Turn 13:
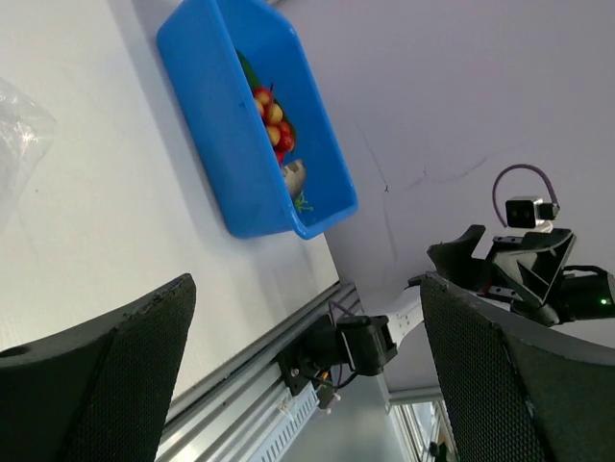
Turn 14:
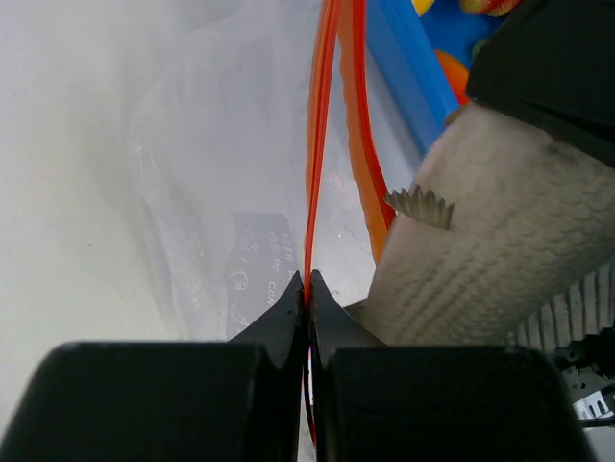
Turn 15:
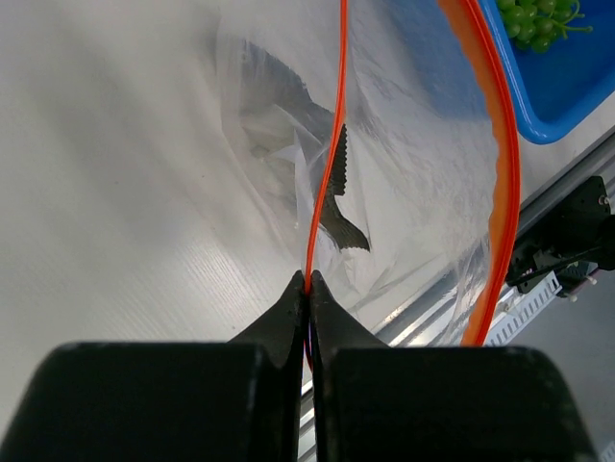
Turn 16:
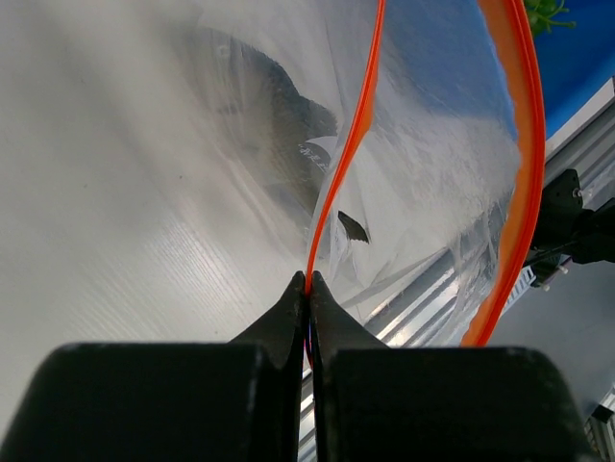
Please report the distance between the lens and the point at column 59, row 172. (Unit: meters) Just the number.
0.272

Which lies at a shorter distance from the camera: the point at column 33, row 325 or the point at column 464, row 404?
point at column 464, row 404

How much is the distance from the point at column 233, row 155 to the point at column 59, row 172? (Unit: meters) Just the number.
0.129

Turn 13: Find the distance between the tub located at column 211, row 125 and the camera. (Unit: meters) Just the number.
0.527

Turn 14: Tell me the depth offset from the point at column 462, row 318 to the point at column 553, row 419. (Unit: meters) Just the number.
-0.081

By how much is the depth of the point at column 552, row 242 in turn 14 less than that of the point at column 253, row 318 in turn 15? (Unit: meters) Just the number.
0.275

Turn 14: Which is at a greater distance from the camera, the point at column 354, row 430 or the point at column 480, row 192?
point at column 480, row 192

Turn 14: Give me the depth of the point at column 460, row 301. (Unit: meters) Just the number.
0.108

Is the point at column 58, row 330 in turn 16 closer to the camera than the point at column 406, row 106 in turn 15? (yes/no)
Yes.

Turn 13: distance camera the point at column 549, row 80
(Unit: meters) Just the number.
0.721

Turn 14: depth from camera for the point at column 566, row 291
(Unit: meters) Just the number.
0.104

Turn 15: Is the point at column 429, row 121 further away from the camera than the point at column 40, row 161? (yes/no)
Yes.

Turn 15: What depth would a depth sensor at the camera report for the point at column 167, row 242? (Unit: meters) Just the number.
0.326

